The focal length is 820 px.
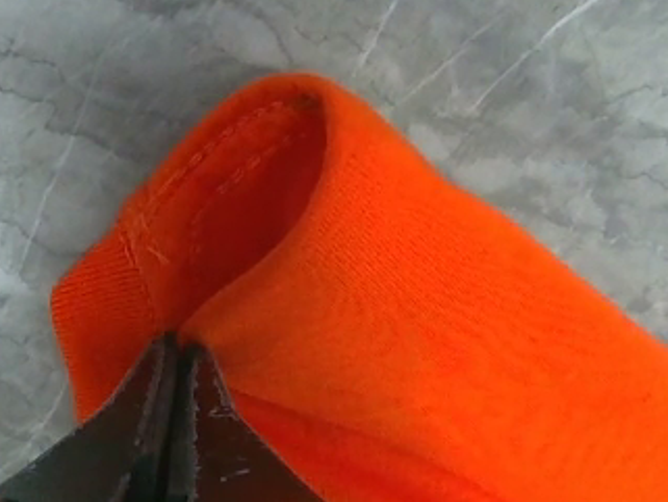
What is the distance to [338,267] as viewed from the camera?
0.14 metres

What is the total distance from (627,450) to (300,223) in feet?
0.27

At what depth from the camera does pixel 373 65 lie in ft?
0.49

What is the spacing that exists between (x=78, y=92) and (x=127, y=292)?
0.117ft

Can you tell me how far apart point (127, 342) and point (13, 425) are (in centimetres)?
3.0

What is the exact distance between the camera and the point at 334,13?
144mm

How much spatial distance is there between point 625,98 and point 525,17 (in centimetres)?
2.7

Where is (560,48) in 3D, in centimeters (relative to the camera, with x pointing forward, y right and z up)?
(15.9, 4.1, 3.7)

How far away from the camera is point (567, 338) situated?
158 millimetres

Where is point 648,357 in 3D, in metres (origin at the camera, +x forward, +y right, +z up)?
(0.167, 0.060, -0.021)

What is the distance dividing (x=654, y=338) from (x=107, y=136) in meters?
0.11

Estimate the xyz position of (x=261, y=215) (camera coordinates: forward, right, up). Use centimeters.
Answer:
(14.5, -1.3, 0.6)

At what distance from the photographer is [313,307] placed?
141mm

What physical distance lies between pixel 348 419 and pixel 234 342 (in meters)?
0.03

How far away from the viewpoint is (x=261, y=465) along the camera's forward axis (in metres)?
0.09

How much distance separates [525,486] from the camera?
0.17 m

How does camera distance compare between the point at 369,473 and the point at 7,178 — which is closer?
the point at 7,178

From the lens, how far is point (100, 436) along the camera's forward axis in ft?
0.31

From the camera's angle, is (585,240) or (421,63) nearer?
(421,63)

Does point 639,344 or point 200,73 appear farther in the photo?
point 639,344

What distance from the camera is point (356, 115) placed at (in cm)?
14.1
